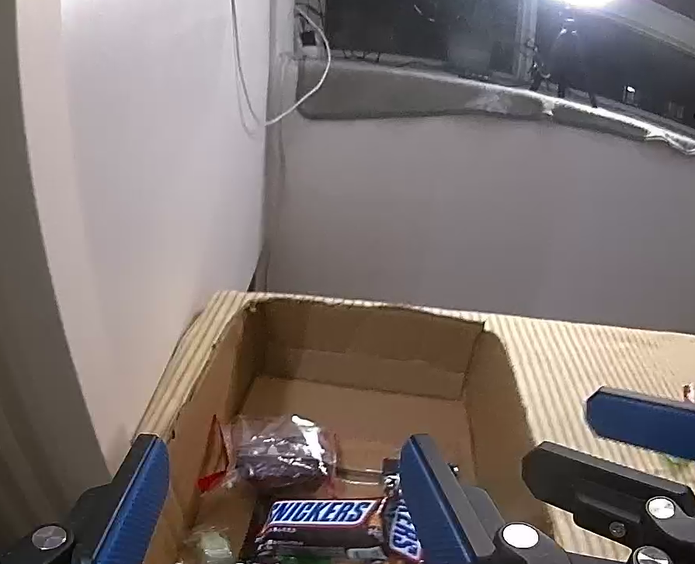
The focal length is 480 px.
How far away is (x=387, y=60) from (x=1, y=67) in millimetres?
1379

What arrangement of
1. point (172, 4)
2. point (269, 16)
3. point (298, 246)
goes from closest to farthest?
point (172, 4) < point (269, 16) < point (298, 246)

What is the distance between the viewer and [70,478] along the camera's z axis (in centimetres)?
22.5

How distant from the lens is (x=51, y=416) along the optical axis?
200 mm

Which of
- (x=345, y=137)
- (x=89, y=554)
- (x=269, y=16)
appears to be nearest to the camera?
(x=89, y=554)

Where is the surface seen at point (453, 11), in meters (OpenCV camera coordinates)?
(0.358, -0.853, 1.313)

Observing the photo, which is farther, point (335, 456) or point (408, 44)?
point (408, 44)

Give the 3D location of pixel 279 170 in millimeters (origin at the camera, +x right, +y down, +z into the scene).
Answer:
(-111, -191, 792)

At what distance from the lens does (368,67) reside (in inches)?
28.65

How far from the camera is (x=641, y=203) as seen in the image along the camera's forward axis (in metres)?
0.811

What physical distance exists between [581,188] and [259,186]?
576 millimetres

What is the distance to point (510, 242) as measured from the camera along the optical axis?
856mm

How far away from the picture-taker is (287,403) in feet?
0.994

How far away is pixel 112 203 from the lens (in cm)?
22.8

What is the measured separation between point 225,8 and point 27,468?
441 mm

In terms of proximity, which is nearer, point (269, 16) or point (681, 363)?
point (681, 363)

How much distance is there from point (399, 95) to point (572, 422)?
0.588 m

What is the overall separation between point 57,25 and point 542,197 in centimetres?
82.0

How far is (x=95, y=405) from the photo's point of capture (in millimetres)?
203

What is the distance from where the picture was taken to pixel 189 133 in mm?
361

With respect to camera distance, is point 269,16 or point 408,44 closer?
point 269,16

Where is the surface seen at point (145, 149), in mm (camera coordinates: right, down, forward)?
(-122, -85, 270)

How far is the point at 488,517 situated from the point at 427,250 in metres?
0.797
